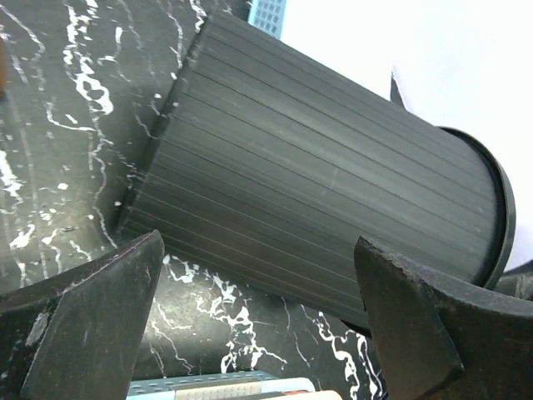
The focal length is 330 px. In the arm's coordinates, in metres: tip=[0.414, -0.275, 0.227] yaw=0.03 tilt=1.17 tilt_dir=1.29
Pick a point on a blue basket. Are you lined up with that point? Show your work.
Blue basket: at (267, 12)
Going straight down, the gripper lands at: (173, 252)
Gap right in the image ≈ 0.123 m
Gap up in the image ≈ 0.300 m
Image right, in the arm's axes = (cos(yaw), sin(yaw)) = (cos(0.03), sin(0.03)) = (1.000, 0.030)
Image up, in the arm's axes = (-sin(yaw), cos(yaw)) = (-0.030, 1.000)
Move = gap right * image right + gap up * image up = 0.123 * (1.000, 0.030) + 0.300 * (-0.030, 1.000) = (0.114, 0.304) m
New position = tip + move = (0.414, -0.275) + (0.114, 0.304) = (0.528, 0.029) m
Distance to move = sqrt(0.114^2 + 0.304^2) = 0.325 m
Lined up (within 0.02 m)? 0.325 >= 0.02, so no
